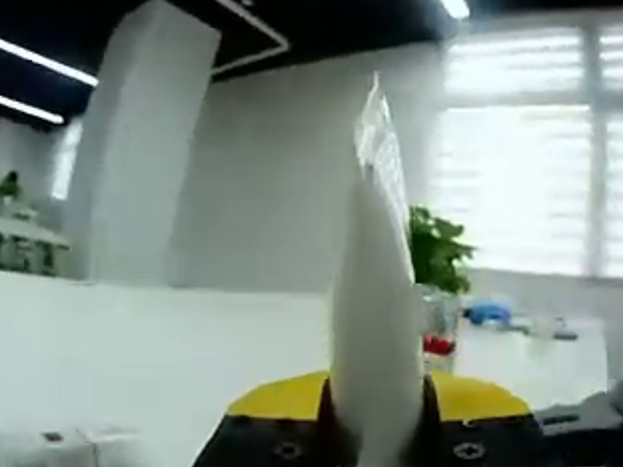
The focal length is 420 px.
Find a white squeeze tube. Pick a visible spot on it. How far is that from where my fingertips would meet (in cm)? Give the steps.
Where the fingertips would meet: at (363, 344), depth ≈ 12.4 cm
White squeeze tube: at (376, 344), depth ≈ 8.5 cm
Forward = object depth − fingertip depth = 8.5 − 12.4 = -3.9 cm
Right of the fingertips ≈ 0.4 cm
Down from the fingertips ≈ -1.6 cm
Distance = √(forward² + right² + down²) = √((-3.9)² + 0.4² + (-1.6)²) = 4.2 cm
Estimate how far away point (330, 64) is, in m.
3.423
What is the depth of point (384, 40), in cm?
320.7
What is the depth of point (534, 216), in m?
2.402
